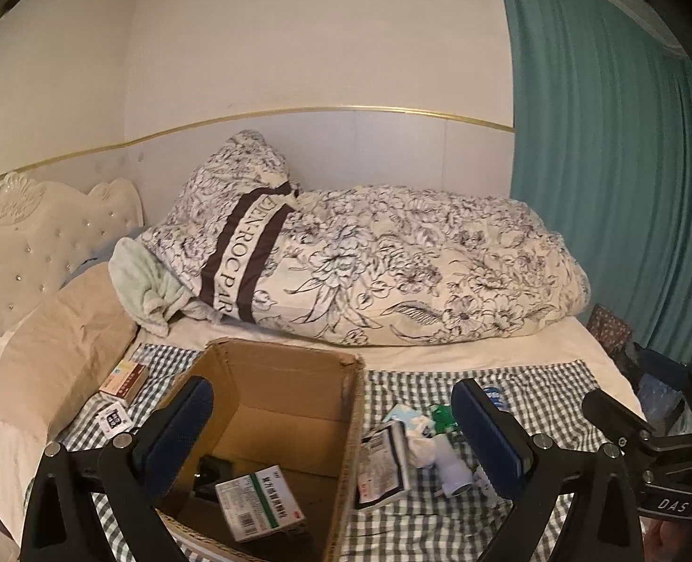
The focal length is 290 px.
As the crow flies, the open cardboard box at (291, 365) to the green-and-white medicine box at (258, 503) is 20 cm.
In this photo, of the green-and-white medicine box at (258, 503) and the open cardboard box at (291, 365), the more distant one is the open cardboard box.
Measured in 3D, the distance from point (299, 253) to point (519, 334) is 56 cm.
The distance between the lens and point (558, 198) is 115 cm.
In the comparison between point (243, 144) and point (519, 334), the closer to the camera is point (519, 334).
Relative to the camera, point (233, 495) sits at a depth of 22 cm.
